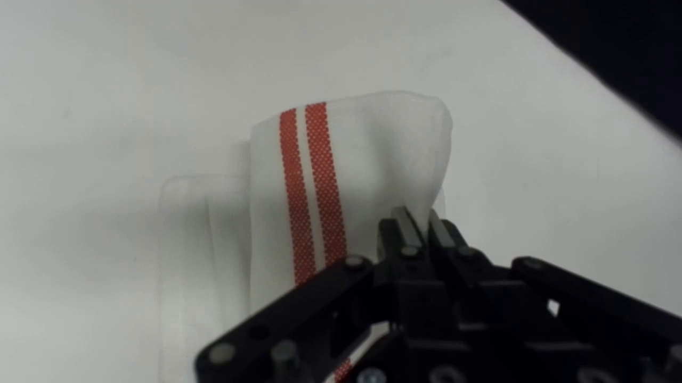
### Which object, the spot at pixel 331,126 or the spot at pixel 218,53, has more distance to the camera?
The spot at pixel 218,53, it's more distant.

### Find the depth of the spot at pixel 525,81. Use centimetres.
Its depth is about 25.4 centimetres.

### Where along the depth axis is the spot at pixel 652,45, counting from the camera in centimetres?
It's roughly 23.9 centimetres from the lens.

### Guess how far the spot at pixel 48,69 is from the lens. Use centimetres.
Approximately 26.2 centimetres.

